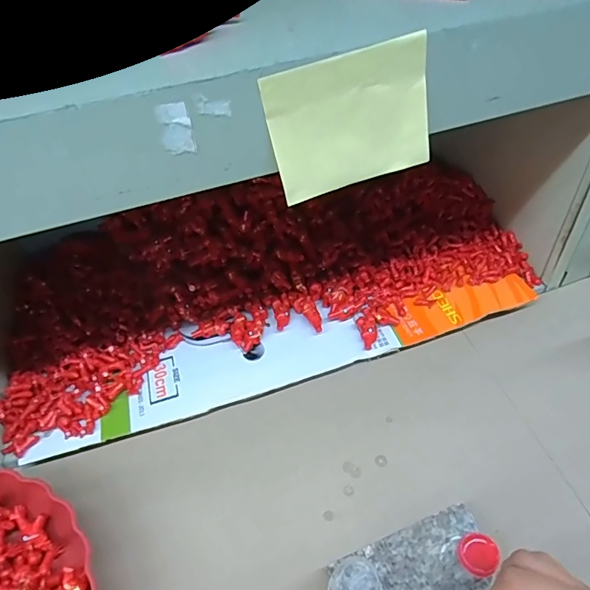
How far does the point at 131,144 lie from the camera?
0.825 feet

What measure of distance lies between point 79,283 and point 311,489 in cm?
35.4

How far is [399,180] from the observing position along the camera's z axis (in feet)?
1.851

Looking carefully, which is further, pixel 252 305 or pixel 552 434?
pixel 252 305

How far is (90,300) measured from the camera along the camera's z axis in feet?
1.663

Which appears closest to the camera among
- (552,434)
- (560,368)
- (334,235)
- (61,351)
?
(552,434)

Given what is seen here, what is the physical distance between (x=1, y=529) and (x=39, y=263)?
0.306m

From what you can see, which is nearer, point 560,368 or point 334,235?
point 560,368

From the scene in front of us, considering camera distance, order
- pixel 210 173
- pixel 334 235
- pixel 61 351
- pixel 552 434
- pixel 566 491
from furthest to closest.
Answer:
pixel 334 235, pixel 61 351, pixel 552 434, pixel 566 491, pixel 210 173

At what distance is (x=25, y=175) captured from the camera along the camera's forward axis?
24.7 centimetres

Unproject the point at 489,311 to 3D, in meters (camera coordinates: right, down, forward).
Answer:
(0.198, 0.017, 0.447)

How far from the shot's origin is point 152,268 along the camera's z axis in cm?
52.6

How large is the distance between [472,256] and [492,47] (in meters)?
0.259

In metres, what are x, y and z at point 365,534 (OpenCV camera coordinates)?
(0.054, 0.184, 0.331)

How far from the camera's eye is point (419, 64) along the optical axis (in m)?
0.267

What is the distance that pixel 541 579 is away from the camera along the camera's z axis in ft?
0.705

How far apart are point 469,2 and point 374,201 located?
0.289m

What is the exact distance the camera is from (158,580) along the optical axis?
32.2 cm

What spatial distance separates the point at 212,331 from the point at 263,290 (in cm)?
7.2

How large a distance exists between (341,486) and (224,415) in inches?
4.76

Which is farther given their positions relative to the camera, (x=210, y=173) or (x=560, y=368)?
(x=560, y=368)

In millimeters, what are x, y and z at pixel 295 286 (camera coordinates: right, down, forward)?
(1, -9, 485)

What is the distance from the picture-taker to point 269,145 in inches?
10.69
